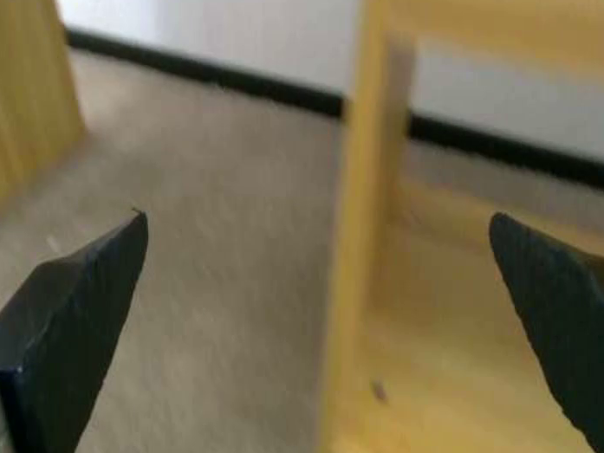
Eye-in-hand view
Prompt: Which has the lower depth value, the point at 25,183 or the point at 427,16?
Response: the point at 427,16

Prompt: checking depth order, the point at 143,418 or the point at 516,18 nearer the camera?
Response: the point at 516,18

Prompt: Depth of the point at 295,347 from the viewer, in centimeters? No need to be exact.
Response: about 60 centimeters

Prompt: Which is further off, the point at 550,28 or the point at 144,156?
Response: the point at 144,156

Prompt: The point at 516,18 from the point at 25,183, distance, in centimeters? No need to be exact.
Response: about 93 centimeters

